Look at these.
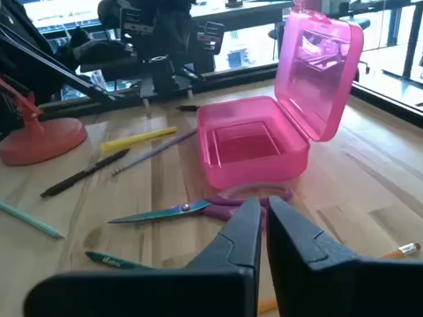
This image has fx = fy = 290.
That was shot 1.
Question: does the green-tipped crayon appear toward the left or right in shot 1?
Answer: Left

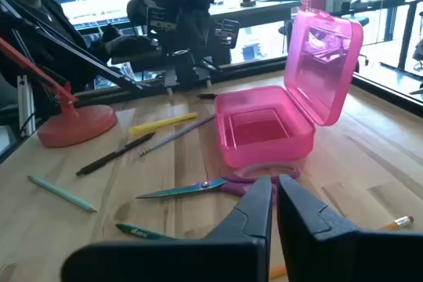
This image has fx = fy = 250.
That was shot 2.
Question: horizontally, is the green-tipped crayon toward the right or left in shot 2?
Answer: Left

